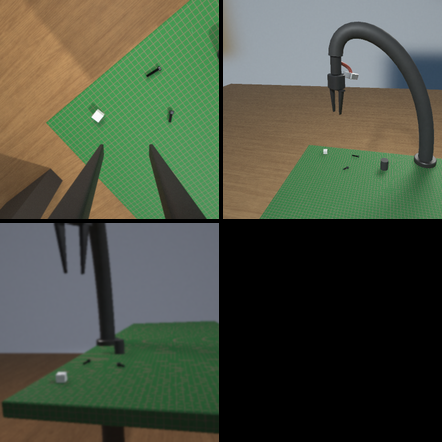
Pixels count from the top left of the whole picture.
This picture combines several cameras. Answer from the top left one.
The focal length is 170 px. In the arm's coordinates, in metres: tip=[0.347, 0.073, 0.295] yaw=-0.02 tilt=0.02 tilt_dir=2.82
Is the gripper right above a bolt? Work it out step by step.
Bolt: pixel (153, 71)
Spot straight below the gripper: (128, 100)
Offset right in the image ≈ 0.051 m
Offset up in the image ≈ 0.060 m
Image right, in the arm's axes = (cos(yaw), sin(yaw)) = (cos(-0.02), sin(-0.02)) = (1.000, -0.020)
Image up, in the arm's axes = (-sin(yaw), cos(yaw)) = (0.020, 1.000)
Move = offset right × image right + offset up × image up = 0.051 × (1.000, -0.020) + 0.060 × (0.020, 1.000) = (0.052, 0.059) m
Target = tip + move = (0.347, 0.073) + (0.052, 0.059) = (0.399, 0.132) m
Distance to move = √(0.052² + 0.059²) = 0.079 m
Lined up (within 0.02 m)? 0.079 ≥ 0.02, so no
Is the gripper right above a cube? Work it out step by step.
Cube: pixel (97, 115)
Spot straight below the gripper: (128, 100)
Offset right in the image ≈ -0.062 m
Offset up in the image ≈ -0.027 m
Image right, in the arm's axes = (cos(yaw), sin(yaw)) = (cos(-0.02), sin(-0.02)) = (1.000, -0.020)
Image up, in the arm's axes = (-sin(yaw), cos(yaw)) = (0.020, 1.000)
Move = offset right × image right + offset up × image up = -0.062 × (1.000, -0.020) + (-0.027) × (0.020, 1.000) = (-0.063, -0.026) m
Target = tip + move = (0.347, 0.073) + (-0.063, -0.026) = (0.284, 0.047) m
Distance to move = √((-0.063)² + (-0.026)²) = 0.068 m
Lined up (within 0.02 m)? 0.068 ≥ 0.02, so no
